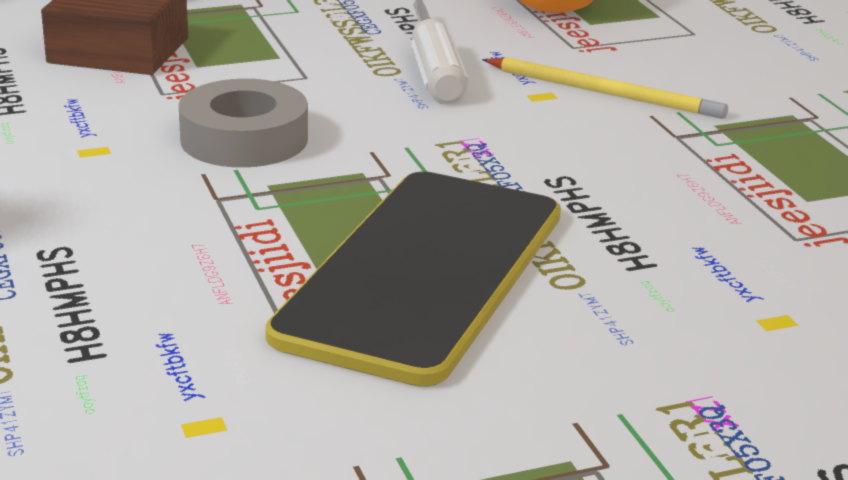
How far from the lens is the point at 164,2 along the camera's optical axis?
0.825 metres

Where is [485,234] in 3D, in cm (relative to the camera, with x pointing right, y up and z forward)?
(2.6, 0.2, 65.9)

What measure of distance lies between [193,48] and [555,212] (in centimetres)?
27.1

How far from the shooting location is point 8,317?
60.5 centimetres

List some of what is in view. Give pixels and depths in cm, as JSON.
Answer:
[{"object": "block", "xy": [114, 33], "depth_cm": 81.1}, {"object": "phone", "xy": [416, 279], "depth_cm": 62.4}]

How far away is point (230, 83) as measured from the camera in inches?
30.11

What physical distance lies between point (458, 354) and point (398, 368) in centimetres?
2.6

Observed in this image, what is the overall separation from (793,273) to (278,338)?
0.223m

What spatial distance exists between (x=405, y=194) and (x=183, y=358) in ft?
0.488

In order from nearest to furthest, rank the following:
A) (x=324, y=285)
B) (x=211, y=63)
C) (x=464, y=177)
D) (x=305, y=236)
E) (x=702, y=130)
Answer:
(x=324, y=285), (x=305, y=236), (x=464, y=177), (x=702, y=130), (x=211, y=63)

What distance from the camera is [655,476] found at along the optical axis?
0.529 metres

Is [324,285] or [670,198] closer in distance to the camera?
[324,285]

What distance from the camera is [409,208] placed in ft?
2.223

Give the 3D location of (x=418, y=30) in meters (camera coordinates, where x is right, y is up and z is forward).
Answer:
(-0.003, 0.113, 0.837)

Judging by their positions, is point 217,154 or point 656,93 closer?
point 217,154

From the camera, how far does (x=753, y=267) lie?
2.156 feet

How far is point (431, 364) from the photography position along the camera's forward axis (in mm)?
570

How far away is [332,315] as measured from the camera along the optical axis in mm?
598
